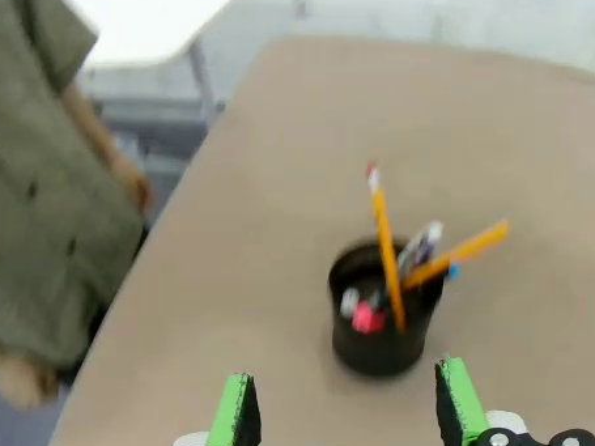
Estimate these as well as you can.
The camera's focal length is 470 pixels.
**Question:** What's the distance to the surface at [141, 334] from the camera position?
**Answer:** 42.9 cm.

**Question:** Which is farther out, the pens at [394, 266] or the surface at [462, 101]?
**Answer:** The surface at [462, 101].

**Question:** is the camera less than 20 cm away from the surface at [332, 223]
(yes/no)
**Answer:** No.

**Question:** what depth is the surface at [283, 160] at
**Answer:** 57.7 cm.

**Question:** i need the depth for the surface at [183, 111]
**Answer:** 233.3 cm.

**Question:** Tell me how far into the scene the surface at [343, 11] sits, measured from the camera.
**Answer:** 160.8 cm.

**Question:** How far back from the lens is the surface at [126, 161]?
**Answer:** 83.6 cm.

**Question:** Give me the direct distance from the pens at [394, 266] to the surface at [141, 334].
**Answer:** 25.2 cm.

